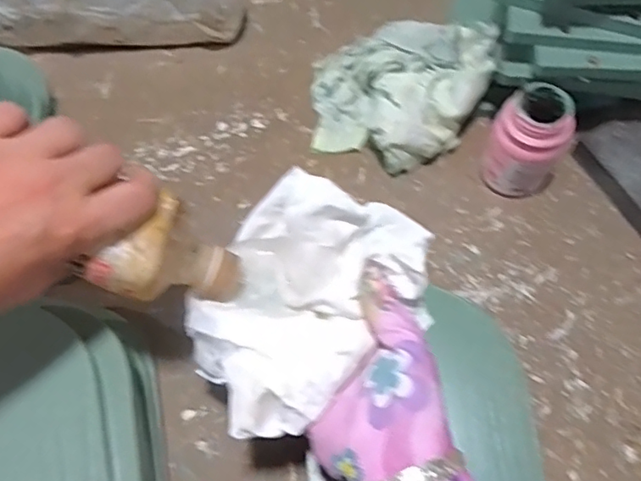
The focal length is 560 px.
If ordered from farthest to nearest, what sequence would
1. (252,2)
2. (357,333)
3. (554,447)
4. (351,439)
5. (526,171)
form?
(252,2), (526,171), (554,447), (357,333), (351,439)

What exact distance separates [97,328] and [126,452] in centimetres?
8.2

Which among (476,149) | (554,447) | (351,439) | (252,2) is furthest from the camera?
(252,2)

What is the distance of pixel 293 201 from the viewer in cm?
34.8

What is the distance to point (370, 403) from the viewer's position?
11.76 inches

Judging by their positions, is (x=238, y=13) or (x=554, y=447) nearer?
(x=554, y=447)

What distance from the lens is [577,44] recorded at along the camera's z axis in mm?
430

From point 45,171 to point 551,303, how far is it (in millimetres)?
374

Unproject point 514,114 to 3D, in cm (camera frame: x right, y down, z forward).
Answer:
(14.9, -9.7, 43.3)

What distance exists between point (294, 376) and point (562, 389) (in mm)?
229

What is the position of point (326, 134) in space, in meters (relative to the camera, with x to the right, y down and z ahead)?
(0.006, -0.099, 0.523)

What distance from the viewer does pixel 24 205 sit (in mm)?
254

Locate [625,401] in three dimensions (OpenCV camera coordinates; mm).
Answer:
(224, 119, 414)

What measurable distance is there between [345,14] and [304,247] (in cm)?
34.9

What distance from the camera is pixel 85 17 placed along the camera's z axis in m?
0.52

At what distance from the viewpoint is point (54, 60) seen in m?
0.59

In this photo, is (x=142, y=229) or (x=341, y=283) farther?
(x=341, y=283)

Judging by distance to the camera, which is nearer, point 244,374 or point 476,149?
point 244,374

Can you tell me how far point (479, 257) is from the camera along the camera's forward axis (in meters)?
0.47

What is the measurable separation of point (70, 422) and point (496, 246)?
343 millimetres

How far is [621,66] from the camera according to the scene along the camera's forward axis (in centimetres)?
43.1

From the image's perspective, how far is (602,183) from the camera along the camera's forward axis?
490 millimetres

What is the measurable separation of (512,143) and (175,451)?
345mm
